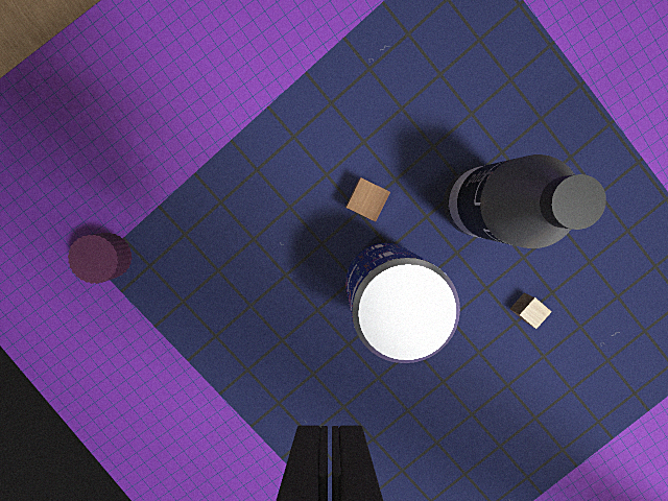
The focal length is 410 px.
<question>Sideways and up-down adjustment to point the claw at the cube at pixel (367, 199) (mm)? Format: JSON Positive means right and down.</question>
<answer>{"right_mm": 32, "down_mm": -74}</answer>
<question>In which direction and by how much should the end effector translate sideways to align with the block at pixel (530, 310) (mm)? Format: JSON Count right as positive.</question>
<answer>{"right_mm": 181}</answer>
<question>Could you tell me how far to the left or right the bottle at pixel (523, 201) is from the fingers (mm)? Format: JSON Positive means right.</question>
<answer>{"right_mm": 118}</answer>
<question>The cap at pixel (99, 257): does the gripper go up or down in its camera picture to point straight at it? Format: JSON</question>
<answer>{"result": "up"}</answer>
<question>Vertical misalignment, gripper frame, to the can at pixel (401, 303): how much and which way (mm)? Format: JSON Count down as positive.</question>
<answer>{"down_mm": -2}</answer>
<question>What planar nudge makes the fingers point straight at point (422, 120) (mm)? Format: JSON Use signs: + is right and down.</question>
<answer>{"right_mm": 83, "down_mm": -146}</answer>
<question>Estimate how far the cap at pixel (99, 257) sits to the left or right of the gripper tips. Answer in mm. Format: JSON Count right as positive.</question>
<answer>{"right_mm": -199}</answer>
